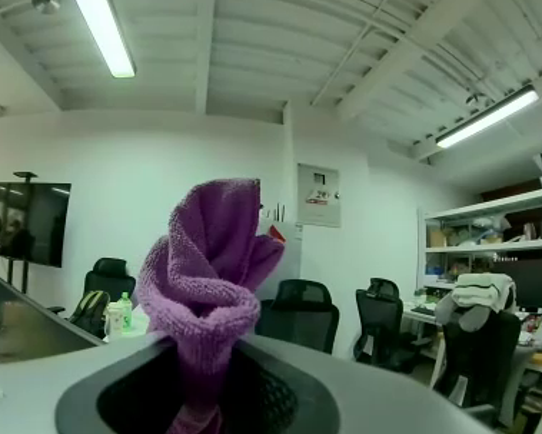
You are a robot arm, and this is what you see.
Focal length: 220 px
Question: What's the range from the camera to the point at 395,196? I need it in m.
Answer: 2.46

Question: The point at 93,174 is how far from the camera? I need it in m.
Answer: 1.53

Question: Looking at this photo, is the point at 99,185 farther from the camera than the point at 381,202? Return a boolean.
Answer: false

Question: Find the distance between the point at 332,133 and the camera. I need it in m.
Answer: 2.17

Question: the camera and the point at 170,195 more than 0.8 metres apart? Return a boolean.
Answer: true

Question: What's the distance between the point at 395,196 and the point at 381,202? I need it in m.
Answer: 0.24

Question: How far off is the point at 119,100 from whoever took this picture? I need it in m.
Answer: 1.71

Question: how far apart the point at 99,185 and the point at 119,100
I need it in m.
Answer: 0.96

